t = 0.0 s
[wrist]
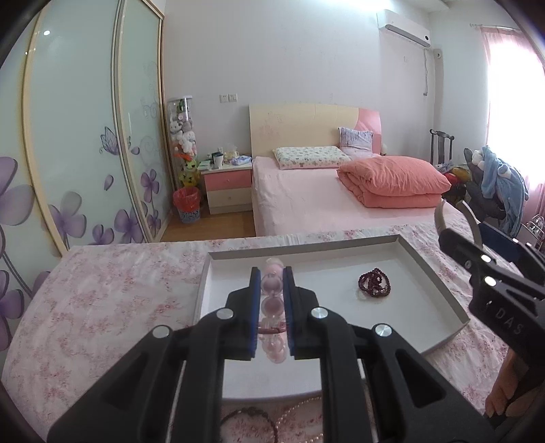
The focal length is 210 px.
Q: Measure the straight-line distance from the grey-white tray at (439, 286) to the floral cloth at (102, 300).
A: 51.4 cm
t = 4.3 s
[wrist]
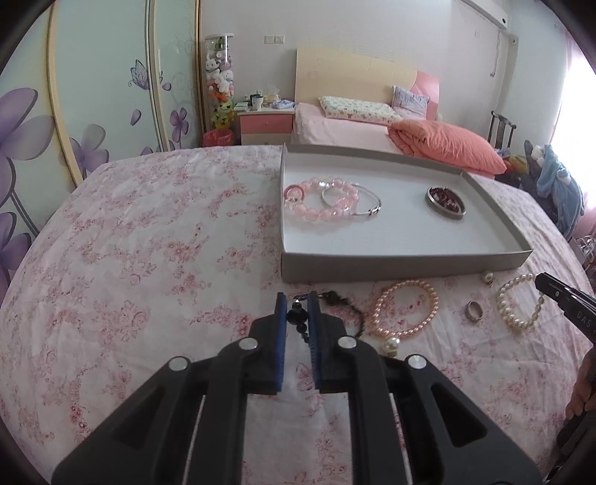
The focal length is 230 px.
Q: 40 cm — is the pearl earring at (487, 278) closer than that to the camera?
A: yes
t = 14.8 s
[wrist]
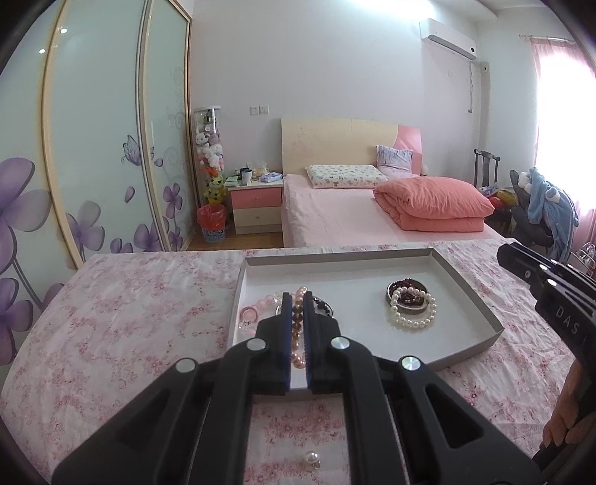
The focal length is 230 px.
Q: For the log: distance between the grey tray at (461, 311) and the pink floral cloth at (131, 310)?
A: 49.4 cm
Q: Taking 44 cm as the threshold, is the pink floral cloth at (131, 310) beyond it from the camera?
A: no
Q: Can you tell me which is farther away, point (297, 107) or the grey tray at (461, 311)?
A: point (297, 107)
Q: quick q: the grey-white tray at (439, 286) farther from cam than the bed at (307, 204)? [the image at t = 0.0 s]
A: no
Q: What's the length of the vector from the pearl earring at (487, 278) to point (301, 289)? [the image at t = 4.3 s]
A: 20.4 cm
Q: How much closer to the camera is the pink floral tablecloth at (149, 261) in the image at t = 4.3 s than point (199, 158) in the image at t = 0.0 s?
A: 186.2 cm
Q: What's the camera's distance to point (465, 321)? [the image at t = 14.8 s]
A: 24.5 cm
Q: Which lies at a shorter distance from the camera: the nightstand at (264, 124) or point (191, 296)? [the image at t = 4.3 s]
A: point (191, 296)
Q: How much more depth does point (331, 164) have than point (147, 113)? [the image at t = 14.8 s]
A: 102.1 cm
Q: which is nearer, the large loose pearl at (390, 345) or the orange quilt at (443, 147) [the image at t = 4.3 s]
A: the large loose pearl
